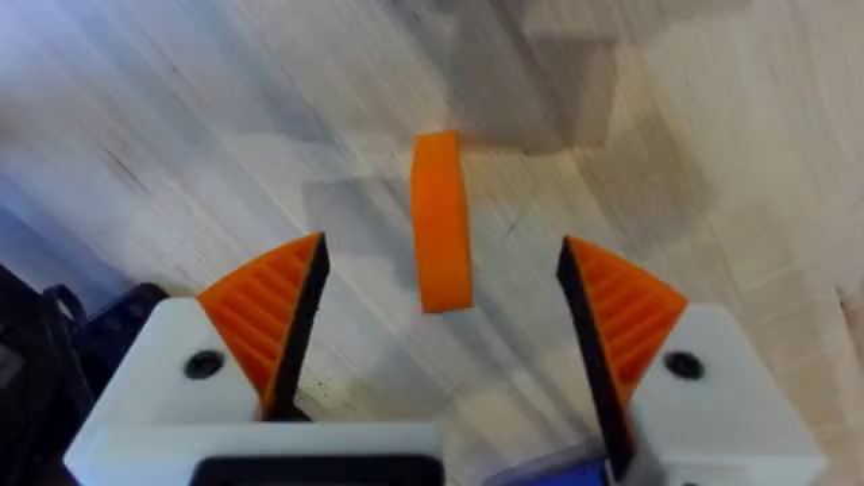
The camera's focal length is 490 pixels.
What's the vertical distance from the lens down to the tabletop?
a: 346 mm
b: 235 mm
b

